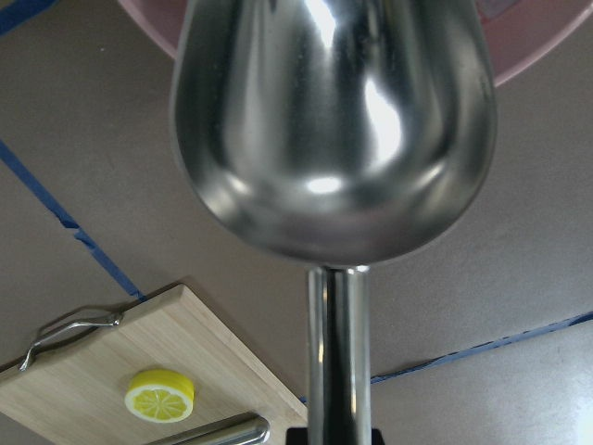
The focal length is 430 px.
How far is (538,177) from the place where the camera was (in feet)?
0.985

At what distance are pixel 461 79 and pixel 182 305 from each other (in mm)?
281

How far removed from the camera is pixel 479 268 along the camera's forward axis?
34.7 cm

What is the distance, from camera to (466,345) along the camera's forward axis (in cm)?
39.9

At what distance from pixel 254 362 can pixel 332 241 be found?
31.1 centimetres

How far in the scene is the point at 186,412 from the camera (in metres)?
0.390

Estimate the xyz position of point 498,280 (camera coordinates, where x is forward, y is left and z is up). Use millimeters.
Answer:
(354, -166, -49)

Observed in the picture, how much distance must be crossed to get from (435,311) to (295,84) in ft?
1.041

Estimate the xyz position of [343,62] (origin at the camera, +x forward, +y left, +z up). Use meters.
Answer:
(0.100, -0.011, 0.037)

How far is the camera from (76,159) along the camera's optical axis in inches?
11.12

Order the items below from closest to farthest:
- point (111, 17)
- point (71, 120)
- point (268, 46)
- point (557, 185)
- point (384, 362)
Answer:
1. point (268, 46)
2. point (111, 17)
3. point (71, 120)
4. point (557, 185)
5. point (384, 362)

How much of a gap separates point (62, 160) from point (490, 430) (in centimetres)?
50.7

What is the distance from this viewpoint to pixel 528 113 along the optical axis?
27.3cm

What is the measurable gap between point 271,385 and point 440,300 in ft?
0.569

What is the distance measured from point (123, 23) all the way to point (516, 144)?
0.831 feet

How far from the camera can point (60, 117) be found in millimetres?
266

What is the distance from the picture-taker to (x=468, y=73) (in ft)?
0.377

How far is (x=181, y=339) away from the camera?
14.16 inches

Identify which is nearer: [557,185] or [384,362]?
[557,185]

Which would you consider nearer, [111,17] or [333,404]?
[333,404]

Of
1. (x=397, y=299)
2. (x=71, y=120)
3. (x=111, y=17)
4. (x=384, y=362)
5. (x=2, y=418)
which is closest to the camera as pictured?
(x=111, y=17)

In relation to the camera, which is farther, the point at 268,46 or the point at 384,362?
the point at 384,362

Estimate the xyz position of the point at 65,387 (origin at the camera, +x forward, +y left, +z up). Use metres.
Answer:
(0.391, 0.212, -0.152)
